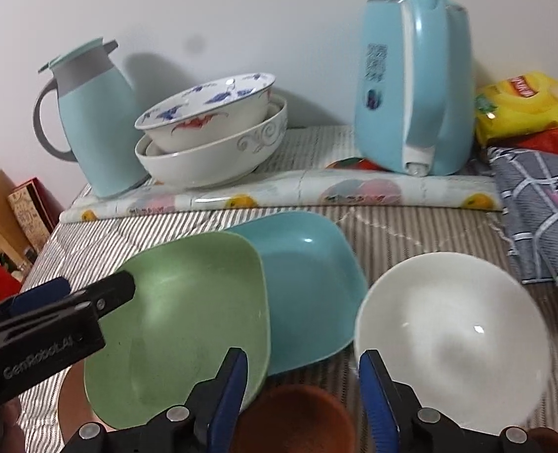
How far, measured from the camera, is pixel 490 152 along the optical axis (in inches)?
9.88

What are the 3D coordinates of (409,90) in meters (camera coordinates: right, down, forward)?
(0.116, -0.132, 0.245)

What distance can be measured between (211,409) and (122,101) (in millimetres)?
427

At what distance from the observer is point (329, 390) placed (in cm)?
18.3

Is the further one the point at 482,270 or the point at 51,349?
the point at 482,270

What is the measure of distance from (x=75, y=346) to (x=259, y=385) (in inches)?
3.56

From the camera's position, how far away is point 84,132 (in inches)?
13.78

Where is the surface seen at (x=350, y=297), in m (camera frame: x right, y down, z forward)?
(0.053, 0.052, 0.217)

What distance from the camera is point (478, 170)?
0.985ft

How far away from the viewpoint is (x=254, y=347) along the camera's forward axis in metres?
0.164

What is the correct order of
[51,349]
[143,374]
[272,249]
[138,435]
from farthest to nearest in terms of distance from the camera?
1. [272,249]
2. [143,374]
3. [51,349]
4. [138,435]

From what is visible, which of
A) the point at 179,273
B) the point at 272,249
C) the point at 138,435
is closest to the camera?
the point at 138,435

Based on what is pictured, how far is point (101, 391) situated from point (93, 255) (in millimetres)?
230

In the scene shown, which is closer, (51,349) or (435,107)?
(51,349)

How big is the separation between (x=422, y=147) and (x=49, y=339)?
0.320m

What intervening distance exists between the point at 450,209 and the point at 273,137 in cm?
20.2

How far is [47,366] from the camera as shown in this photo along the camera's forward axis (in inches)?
3.24

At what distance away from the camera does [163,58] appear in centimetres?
40.4

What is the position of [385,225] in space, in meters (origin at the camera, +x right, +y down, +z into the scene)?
(0.102, -0.003, 0.280)

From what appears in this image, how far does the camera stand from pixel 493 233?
248 mm

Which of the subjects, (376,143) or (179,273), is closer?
(179,273)

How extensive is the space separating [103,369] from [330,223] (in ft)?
0.698

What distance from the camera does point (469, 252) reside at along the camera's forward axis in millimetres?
238
